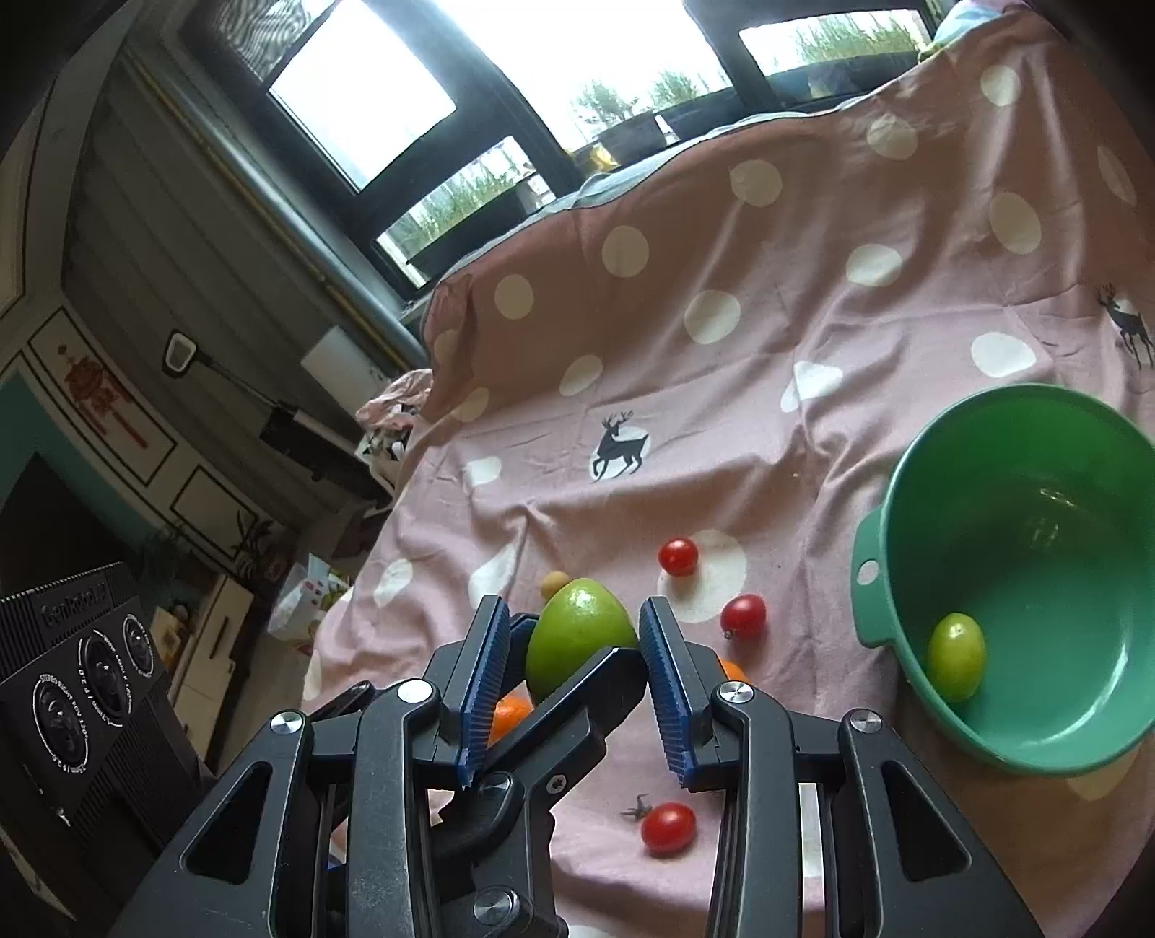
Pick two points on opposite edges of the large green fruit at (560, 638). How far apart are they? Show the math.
Physical size ≈ 3.1 cm
Edges: (526, 658), (621, 604)
Size in the image = √((621 − 526)² + (658 − 604)²) = 109 px
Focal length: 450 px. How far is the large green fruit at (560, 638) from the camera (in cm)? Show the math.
Depth = focal length × physical size ÷ size in the image = 450 × 3.1 ÷ 109 = 12.8 cm
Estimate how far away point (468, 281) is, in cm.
64.7
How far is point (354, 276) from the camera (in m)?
1.062
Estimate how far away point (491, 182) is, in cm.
105.6
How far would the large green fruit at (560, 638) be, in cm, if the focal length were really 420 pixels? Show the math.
Depth = focal length × physical size ÷ size in the image = 420 × 3.1 ÷ 109 = 11.9 cm
